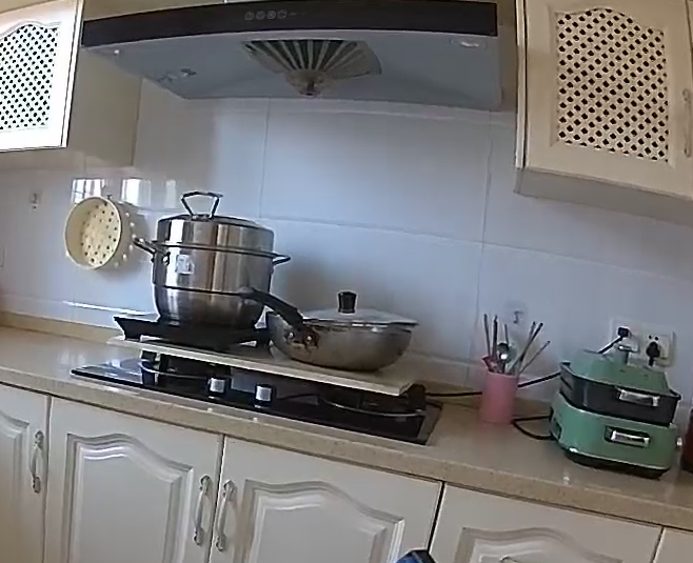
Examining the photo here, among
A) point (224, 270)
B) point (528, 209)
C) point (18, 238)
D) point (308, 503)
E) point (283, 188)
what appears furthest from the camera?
point (18, 238)

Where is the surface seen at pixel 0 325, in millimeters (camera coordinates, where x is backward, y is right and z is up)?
(-1893, -1111, -124)

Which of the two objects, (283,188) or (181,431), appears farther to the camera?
(283,188)

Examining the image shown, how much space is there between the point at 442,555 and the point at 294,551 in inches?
10.66

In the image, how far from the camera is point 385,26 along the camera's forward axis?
3.795 feet

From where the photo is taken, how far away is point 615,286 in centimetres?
151.0

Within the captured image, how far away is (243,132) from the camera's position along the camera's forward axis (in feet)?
5.757

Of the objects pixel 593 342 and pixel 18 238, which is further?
pixel 18 238

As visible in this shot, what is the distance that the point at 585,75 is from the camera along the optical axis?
4.073ft

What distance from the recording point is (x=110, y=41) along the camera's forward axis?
4.251ft

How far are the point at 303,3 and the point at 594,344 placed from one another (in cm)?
99.9

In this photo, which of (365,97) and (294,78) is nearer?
(294,78)

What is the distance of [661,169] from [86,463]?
4.337 feet

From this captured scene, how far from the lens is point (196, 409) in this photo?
1149mm

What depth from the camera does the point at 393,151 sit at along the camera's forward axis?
5.423ft

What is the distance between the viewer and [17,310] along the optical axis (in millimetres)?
1921

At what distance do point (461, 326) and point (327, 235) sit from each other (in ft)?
1.351

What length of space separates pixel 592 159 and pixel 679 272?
456 mm

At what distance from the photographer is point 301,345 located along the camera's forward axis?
127.9 centimetres

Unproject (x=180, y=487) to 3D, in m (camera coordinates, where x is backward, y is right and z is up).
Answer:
(-1.152, -0.305, -0.388)

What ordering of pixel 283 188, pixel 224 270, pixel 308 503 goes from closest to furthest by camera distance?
pixel 308 503 < pixel 224 270 < pixel 283 188

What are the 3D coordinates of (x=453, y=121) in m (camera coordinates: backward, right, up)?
(-1.621, 0.286, 0.406)

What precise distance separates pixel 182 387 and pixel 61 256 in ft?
2.848
